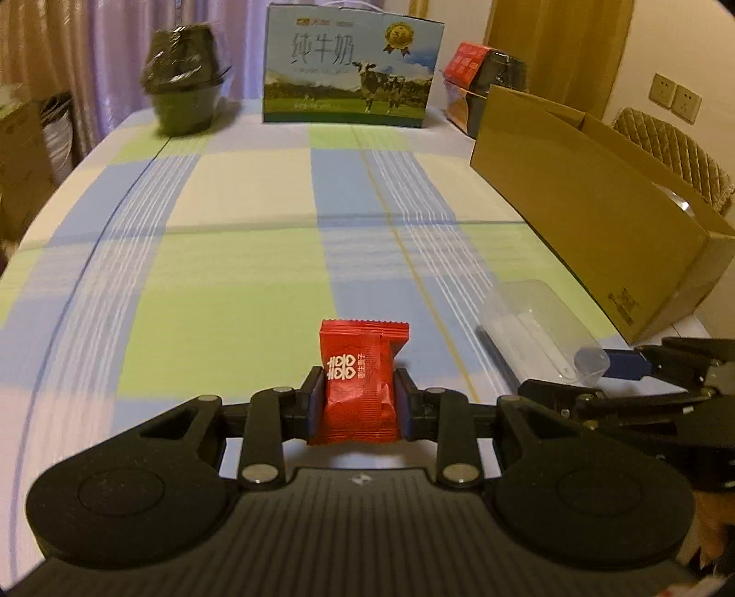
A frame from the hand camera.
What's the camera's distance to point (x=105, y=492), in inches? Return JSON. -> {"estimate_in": 1.7}
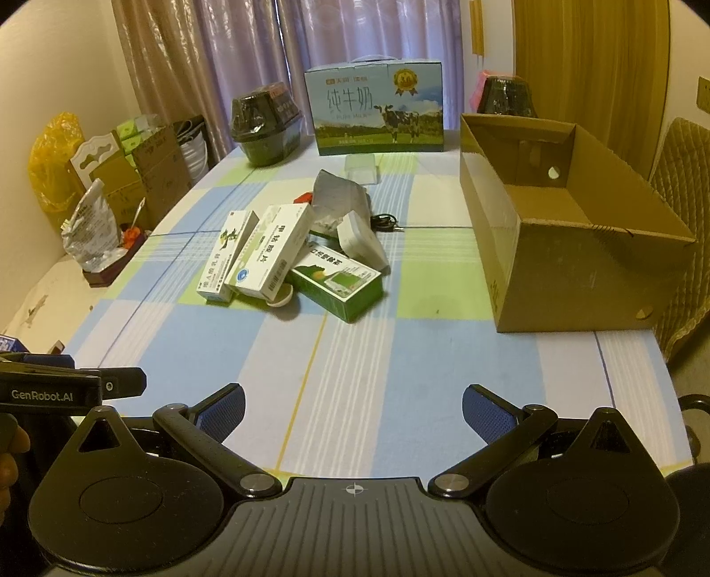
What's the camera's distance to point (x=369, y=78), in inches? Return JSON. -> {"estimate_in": 21.0}
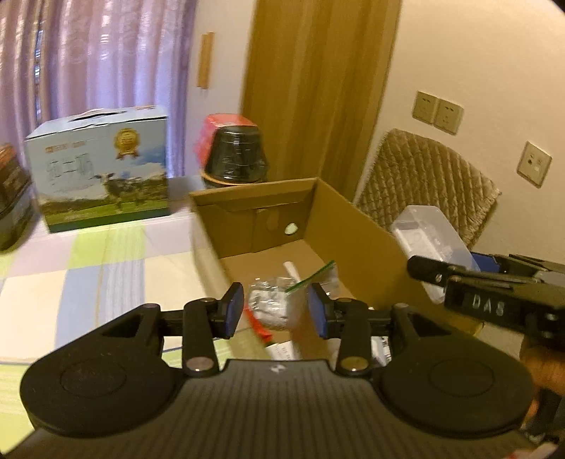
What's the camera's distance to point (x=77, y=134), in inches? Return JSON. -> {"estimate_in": 12.6}
